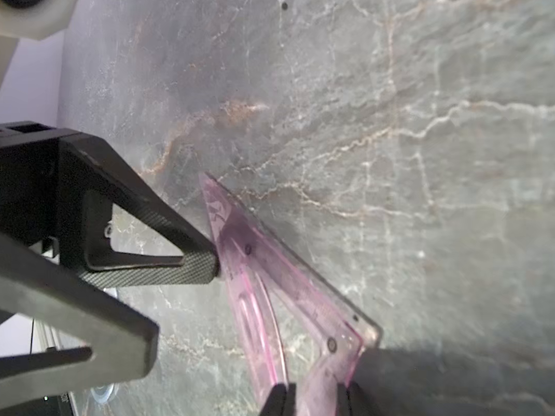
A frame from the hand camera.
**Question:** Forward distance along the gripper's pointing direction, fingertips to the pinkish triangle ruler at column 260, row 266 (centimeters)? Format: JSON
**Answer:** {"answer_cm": 5}

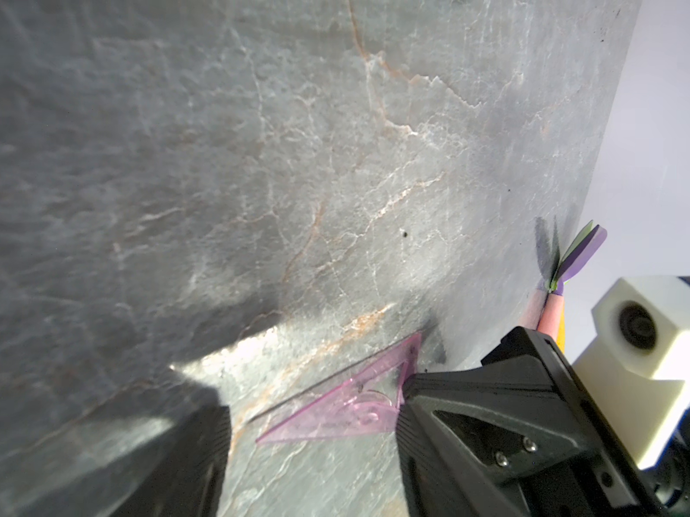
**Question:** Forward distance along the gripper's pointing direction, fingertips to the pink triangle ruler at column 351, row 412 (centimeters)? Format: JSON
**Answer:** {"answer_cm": 4}

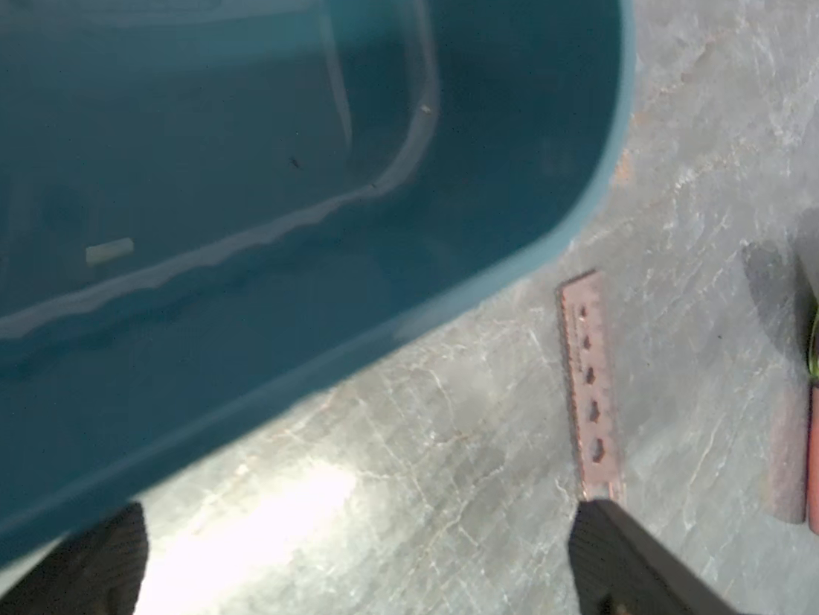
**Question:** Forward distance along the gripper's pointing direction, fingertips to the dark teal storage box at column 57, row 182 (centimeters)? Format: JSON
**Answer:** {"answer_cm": 5}

